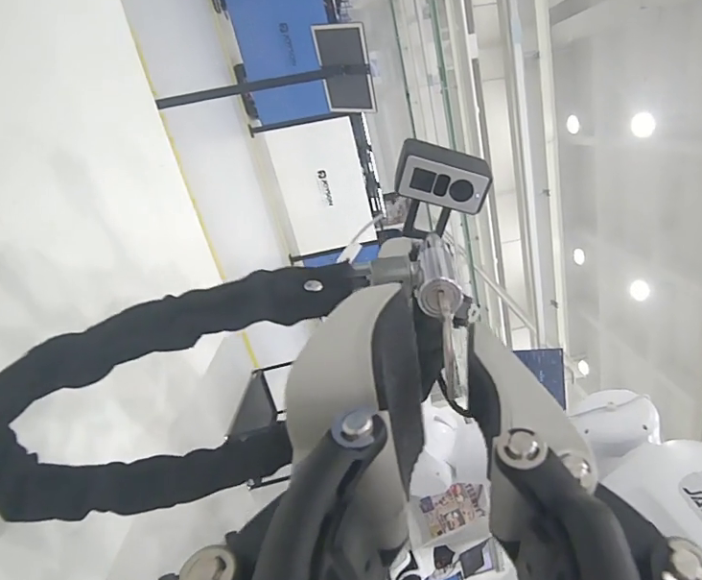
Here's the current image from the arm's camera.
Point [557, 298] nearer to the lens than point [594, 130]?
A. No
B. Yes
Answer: A. No
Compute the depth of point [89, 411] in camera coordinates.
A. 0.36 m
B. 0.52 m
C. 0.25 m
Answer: A. 0.36 m
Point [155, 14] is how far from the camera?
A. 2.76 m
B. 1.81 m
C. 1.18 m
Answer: A. 2.76 m
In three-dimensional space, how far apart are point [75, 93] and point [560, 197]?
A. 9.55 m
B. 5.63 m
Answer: B. 5.63 m
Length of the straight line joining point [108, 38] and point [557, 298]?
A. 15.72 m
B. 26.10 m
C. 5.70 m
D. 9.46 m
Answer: C. 5.70 m
